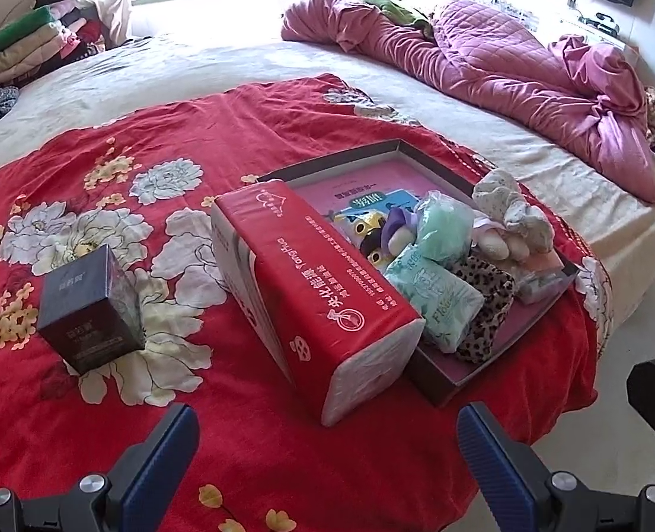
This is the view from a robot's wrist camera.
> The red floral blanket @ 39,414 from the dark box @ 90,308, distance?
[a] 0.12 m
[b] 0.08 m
[a] 0.12 m
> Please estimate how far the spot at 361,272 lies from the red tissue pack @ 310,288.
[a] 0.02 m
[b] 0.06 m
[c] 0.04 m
[c] 0.04 m
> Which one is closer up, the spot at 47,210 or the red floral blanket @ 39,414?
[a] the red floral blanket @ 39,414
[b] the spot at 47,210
[a] the red floral blanket @ 39,414
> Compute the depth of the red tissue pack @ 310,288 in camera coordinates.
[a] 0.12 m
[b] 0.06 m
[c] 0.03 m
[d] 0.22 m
[d] 0.22 m
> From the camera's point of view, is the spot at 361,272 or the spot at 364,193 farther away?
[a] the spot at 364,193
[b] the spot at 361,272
[a] the spot at 364,193
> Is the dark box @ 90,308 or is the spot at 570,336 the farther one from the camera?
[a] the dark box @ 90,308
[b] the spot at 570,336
[b] the spot at 570,336
